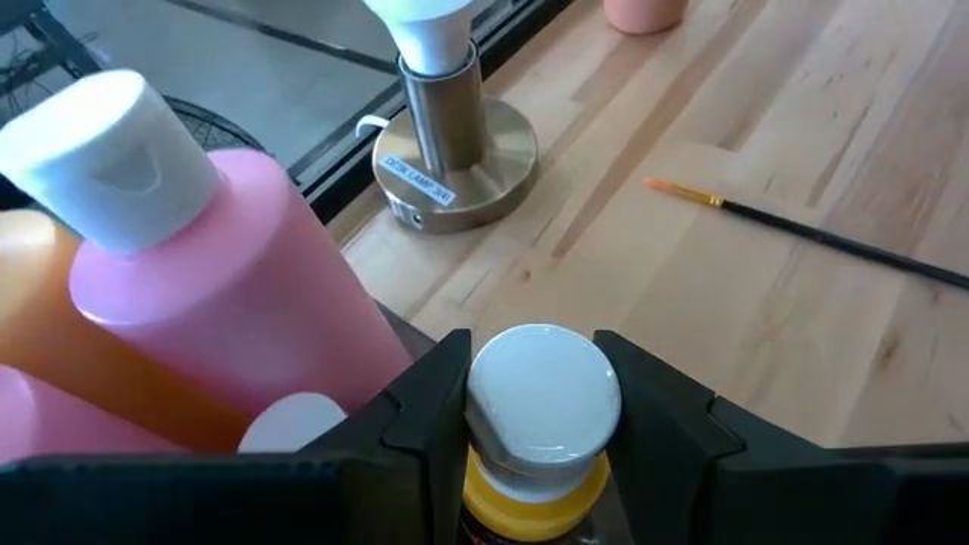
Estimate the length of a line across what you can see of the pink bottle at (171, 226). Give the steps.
Actual size ≈ 7.4 cm
Edge pixels: (71, 86), (290, 393)
Size in pixels = sqrt((290 - 71)^2 + (393 - 86)^2) = 377 px
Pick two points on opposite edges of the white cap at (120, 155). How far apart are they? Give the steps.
Actual size ≈ 2.5 cm
Edge pixels: (51, 210), (173, 115)
Size in pixels = sqrt((173 - 51)^2 + (210 - 115)^2) = 155 px
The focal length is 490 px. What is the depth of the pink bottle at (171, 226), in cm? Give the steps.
Distance from the camera = focal length * actual size / size in pixels = 490 * 7.4 / 377 = 9.6 cm
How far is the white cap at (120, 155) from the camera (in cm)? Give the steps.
Distance from the camera = focal length * actual size / size in pixels = 490 * 2.5 / 155 = 7.9 cm
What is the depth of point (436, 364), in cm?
8.7
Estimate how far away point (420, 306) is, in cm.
25.1
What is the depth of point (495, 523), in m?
0.10
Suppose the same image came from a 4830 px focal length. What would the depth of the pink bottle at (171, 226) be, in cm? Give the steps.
Distance from the camera = focal length * actual size / size in pixels = 4830 * 7.4 / 377 = 94.8 cm
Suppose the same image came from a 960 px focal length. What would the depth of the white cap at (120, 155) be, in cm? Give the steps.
Distance from the camera = focal length * actual size / size in pixels = 960 * 2.5 / 155 = 15.5 cm
